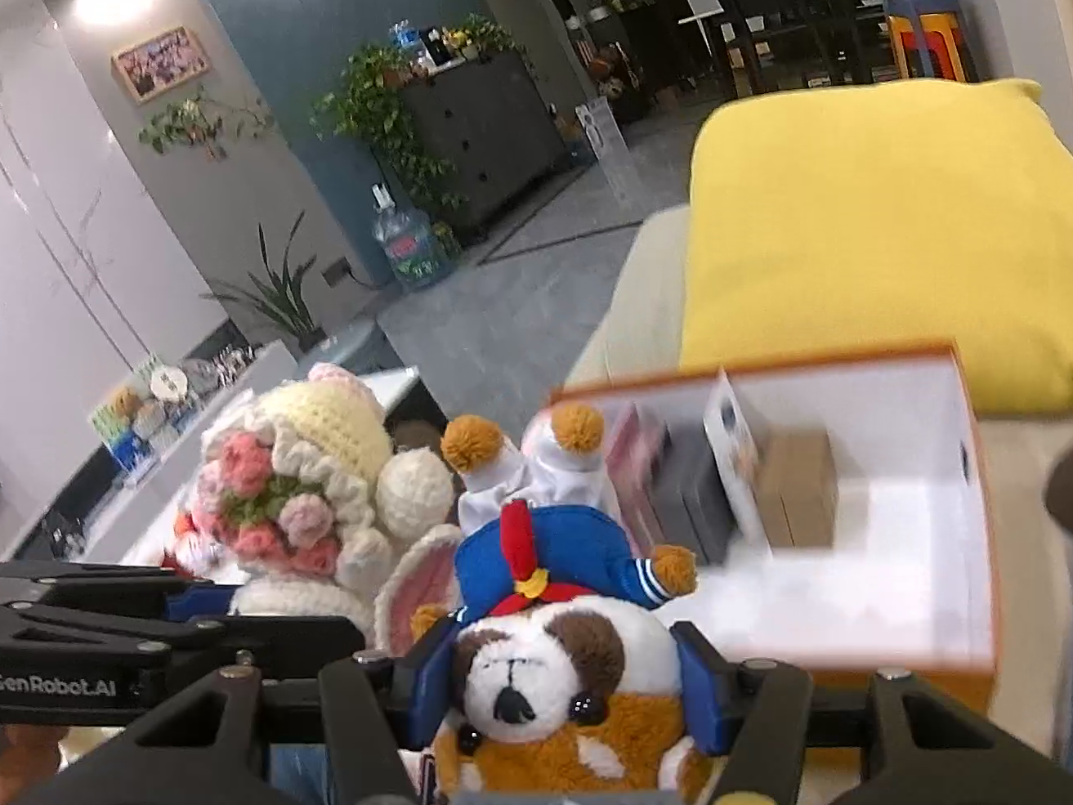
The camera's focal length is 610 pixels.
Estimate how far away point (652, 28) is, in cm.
368.4
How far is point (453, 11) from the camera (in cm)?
262.5
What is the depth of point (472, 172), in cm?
265.1
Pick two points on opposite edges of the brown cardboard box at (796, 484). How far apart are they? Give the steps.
Actual size ~ 7.4 cm
Edge pixels: (796, 431), (796, 547)
Apparent size = 547 - 431 = 116 px
